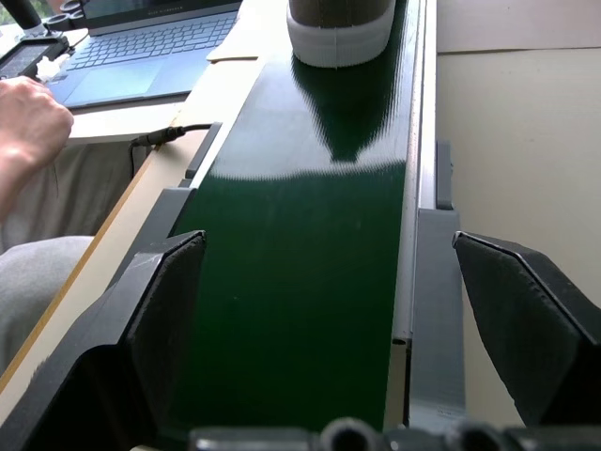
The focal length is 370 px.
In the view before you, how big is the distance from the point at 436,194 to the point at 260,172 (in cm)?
7.1

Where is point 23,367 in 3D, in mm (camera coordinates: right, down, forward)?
(-145, 74, 190)

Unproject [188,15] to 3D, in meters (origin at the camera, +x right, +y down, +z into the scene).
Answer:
(-0.170, -0.324, 0.557)

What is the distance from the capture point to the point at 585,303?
6.5 centimetres

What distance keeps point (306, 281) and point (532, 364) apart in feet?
0.226

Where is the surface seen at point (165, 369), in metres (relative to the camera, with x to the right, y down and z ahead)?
(-0.026, 0.027, 0.070)

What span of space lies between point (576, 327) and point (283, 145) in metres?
0.127

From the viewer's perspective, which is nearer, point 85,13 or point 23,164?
point 23,164

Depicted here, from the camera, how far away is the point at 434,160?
0.146 metres

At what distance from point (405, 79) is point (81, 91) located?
47.3cm

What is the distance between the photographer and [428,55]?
185 mm

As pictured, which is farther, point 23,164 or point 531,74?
point 23,164

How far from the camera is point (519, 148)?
0.715 ft

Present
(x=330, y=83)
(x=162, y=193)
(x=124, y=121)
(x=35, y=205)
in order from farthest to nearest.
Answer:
(x=35, y=205), (x=124, y=121), (x=330, y=83), (x=162, y=193)

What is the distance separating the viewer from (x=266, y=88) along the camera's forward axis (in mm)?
188

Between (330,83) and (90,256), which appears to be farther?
(90,256)

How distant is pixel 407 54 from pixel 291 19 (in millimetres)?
64

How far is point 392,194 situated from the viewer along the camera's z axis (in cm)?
13.8

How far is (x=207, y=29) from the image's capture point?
523 millimetres

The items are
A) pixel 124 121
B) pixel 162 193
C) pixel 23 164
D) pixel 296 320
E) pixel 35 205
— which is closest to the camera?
pixel 296 320

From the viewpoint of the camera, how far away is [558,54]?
267 millimetres

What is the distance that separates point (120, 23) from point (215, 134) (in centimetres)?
55.5

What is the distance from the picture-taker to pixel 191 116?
0.971ft
